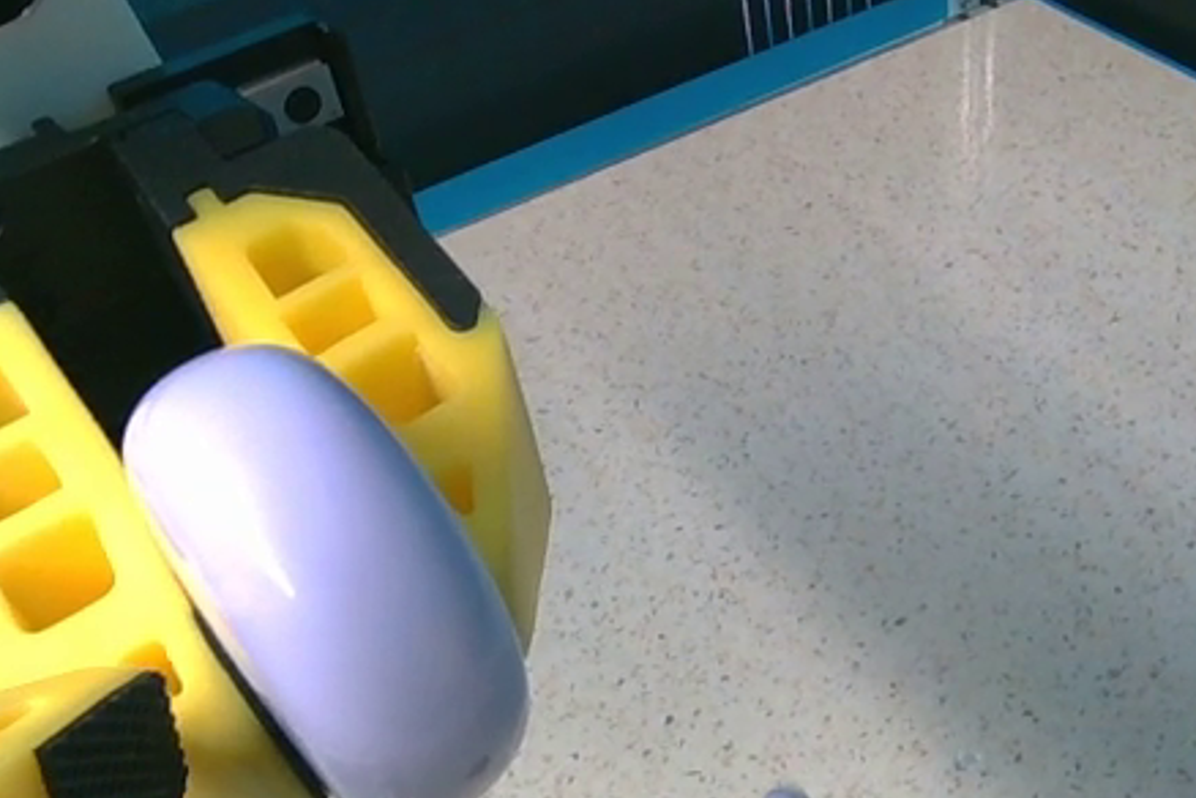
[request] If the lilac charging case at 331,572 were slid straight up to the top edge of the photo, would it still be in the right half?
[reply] no
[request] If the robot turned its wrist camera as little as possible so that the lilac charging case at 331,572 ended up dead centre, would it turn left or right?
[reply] left
